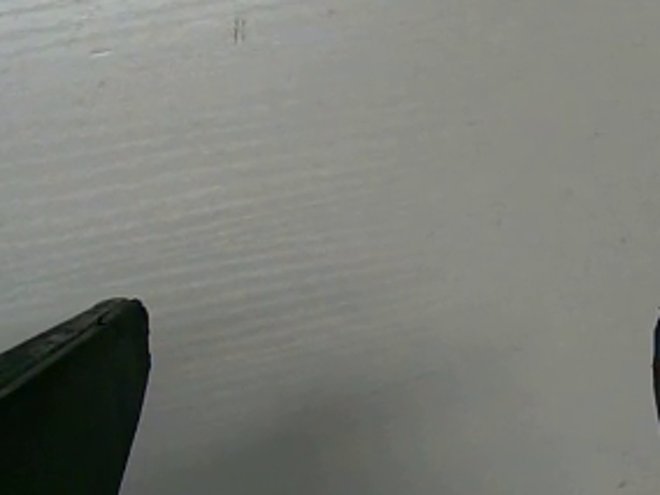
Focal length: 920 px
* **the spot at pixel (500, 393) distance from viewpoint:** 28.4 cm
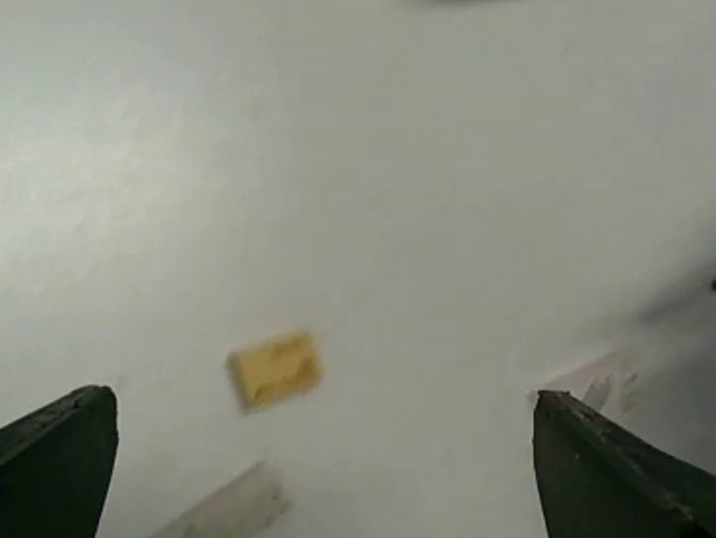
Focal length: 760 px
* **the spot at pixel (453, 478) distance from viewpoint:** 33.3 cm
